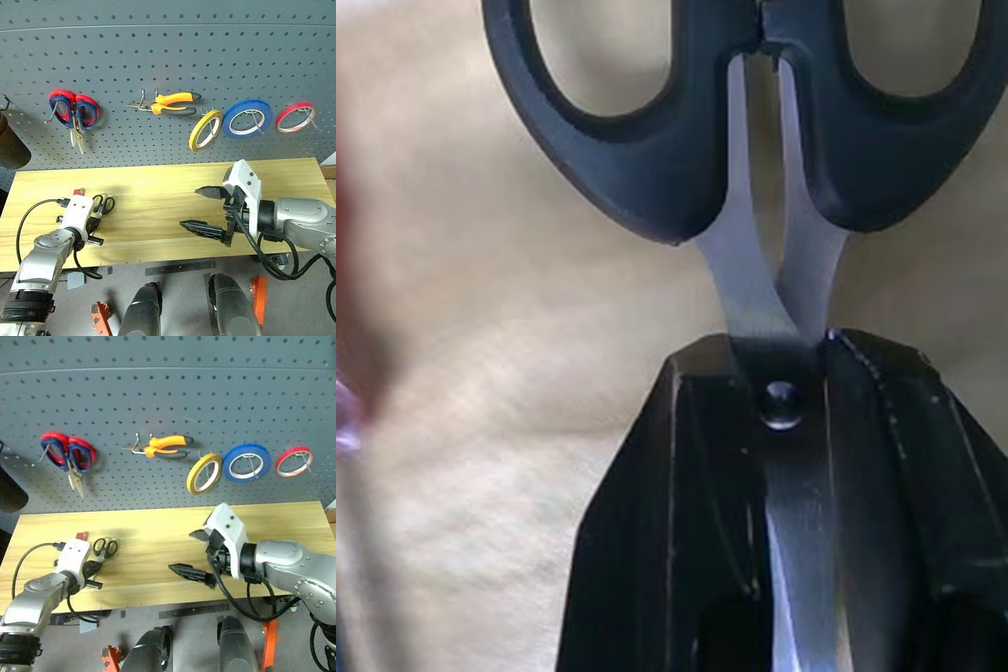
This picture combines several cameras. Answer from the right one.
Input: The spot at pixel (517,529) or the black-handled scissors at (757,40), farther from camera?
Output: The spot at pixel (517,529).
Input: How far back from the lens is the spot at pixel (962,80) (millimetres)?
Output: Approx. 96 mm.
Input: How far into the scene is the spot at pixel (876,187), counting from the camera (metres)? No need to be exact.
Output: Approx. 0.09 m.
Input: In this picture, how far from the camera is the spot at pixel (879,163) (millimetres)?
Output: Approx. 94 mm.
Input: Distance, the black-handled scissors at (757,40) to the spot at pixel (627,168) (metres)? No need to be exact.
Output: Approx. 0.02 m.
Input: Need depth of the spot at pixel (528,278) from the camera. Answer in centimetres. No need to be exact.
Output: Approx. 12 cm.
